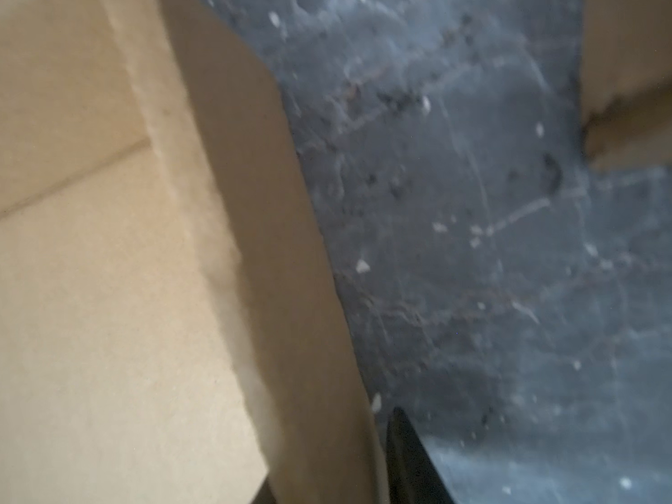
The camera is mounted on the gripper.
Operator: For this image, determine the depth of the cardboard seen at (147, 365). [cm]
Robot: 11.9
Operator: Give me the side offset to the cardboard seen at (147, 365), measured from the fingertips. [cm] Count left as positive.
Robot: 7.9
